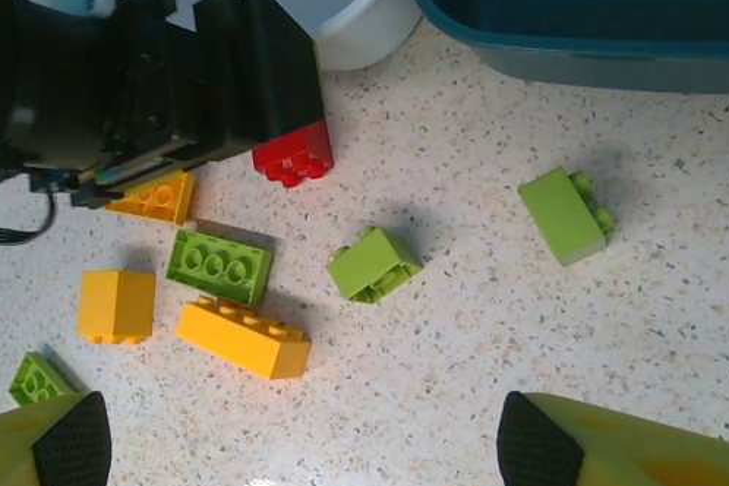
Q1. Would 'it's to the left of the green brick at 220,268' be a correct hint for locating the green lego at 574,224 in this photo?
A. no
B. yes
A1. A

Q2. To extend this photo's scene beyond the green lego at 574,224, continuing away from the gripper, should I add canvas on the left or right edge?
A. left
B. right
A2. B

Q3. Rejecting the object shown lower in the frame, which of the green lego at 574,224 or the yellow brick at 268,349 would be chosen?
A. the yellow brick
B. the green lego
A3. B

